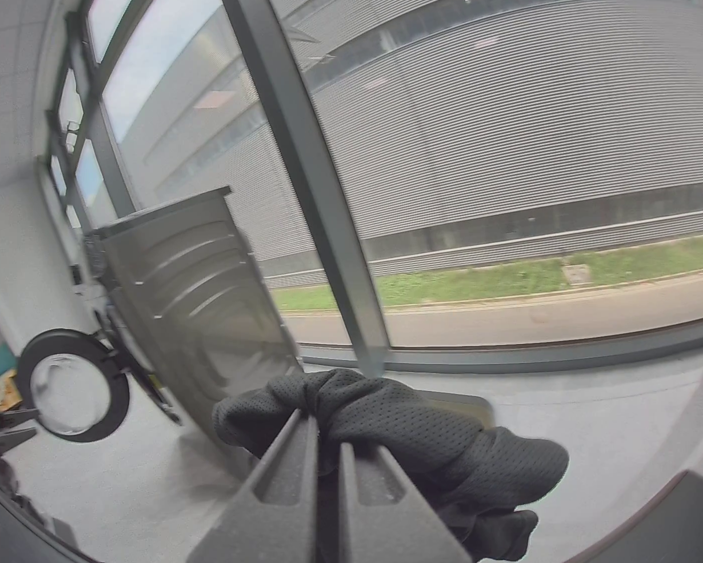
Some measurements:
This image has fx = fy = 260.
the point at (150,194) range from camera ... 127.8 cm
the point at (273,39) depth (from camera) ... 55.9 cm
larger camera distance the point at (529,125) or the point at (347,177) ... the point at (347,177)
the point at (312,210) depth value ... 71.1 cm
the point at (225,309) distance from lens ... 61.7 cm
